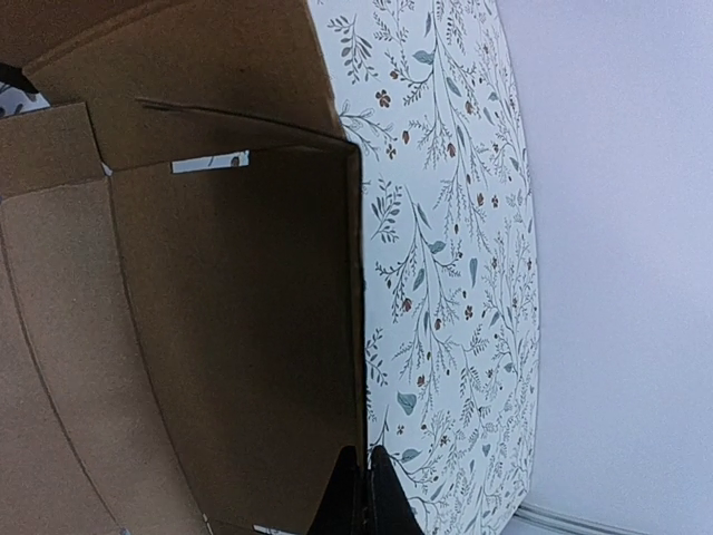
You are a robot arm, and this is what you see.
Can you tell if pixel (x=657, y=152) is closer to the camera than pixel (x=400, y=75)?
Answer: no
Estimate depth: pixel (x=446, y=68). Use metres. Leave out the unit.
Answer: 0.364
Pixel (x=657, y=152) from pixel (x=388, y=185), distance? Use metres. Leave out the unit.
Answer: 0.399
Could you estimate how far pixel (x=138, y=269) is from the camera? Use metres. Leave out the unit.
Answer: 0.145
